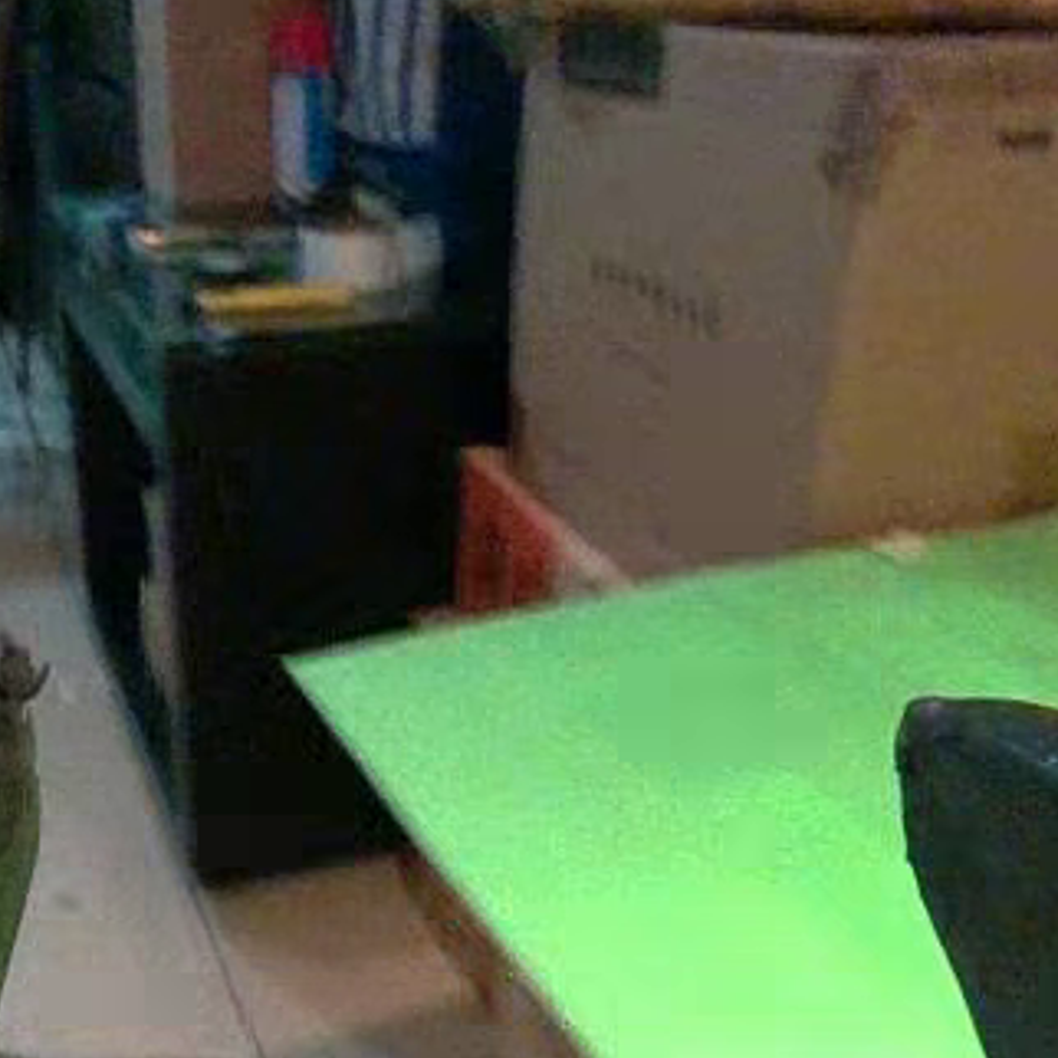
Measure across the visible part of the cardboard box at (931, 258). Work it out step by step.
True span ≈ 25.1 cm
Edges: (928, 528), (935, 38)
Span in pixels = sqrt((935 - 928)^2 + (528 - 38)^2) = 490 px
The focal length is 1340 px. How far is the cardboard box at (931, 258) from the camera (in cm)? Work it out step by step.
Depth = focal length * true span / span in pixels = 1340 * 25.1 / 490 = 68.6 cm
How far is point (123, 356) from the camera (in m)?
1.048
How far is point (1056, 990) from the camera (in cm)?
8.1
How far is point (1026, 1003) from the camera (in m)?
0.084
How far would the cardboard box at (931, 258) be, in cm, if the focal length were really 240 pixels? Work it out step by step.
Depth = focal length * true span / span in pixels = 240 * 25.1 / 490 = 12.3 cm
